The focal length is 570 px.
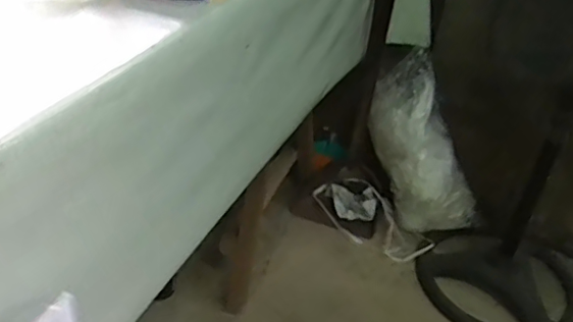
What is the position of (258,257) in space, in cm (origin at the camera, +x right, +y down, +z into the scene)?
(-7.2, 24.6, 145.9)

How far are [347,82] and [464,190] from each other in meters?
0.442

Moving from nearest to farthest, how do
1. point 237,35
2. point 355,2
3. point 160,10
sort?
point 160,10 < point 237,35 < point 355,2

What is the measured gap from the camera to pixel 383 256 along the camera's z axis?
1.614 metres

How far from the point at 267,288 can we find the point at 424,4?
0.891 meters

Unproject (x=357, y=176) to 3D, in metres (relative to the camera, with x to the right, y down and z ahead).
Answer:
(0.215, 0.048, 1.732)

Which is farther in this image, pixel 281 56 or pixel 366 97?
pixel 366 97

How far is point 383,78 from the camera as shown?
154.7 cm

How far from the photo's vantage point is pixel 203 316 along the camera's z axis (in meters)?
1.411

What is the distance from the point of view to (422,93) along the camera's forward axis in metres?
1.559

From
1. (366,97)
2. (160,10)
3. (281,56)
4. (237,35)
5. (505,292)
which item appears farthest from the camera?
(366,97)

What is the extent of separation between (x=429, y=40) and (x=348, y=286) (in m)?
0.754

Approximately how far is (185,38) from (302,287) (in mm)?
951

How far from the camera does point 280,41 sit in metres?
0.884

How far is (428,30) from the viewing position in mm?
1642

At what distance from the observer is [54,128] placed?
0.463 meters

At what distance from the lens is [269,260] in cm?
147.4

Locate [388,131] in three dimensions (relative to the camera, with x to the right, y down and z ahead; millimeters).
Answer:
(293, -83, 1633)

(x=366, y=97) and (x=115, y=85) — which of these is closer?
(x=115, y=85)

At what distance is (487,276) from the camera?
4.592 ft

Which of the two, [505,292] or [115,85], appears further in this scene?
[505,292]

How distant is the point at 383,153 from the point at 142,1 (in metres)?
1.076

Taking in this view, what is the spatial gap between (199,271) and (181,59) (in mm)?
872
